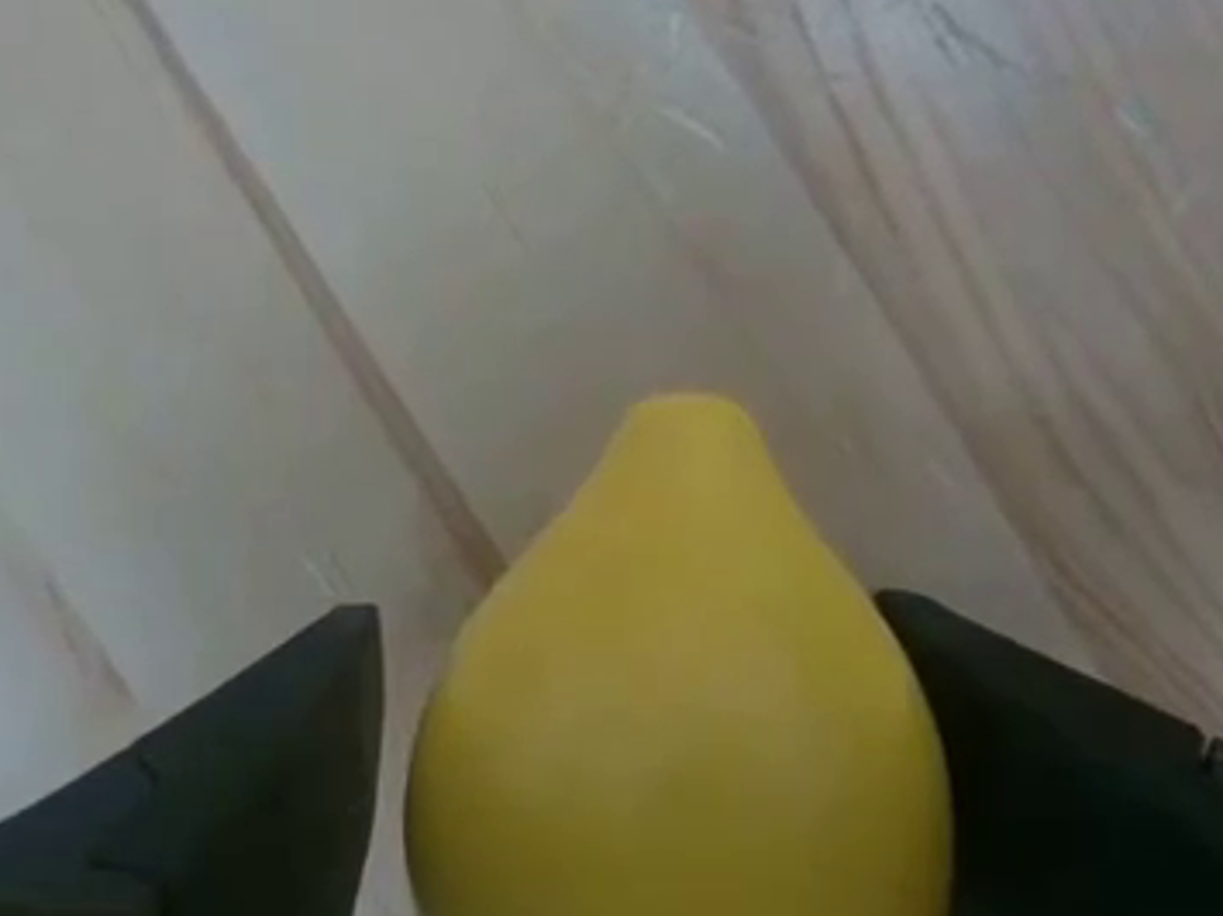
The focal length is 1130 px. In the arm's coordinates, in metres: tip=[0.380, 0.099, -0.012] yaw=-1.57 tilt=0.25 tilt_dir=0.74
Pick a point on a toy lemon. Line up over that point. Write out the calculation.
Toy lemon: pixel (676, 728)
Spot straight below the gripper: (634, 640)
Gap right in the picture ≈ 0.005 m
Gap up in the picture ≈ 0.004 m
Picture right, in the arm's axes = (cos(yaw), sin(yaw)) = (cos(-1.57), sin(-1.57)) = (0.001, -1.000)
Picture up, in the arm's axes = (-sin(yaw), cos(yaw)) = (1.000, 0.001)
Move = gap right × picture right + gap up × picture up = 0.005 × (0.001, -1.000) + 0.004 × (1.000, 0.001) = (0.004, -0.005) m
Goal = tip + move = (0.380, 0.099) + (0.004, -0.005) = (0.384, 0.094) m
Distance to move = √(0.004² + (-0.005)²) = 0.006 m
Lined up before the move (within 0.02 m)? 0.006 < 0.02, so yes
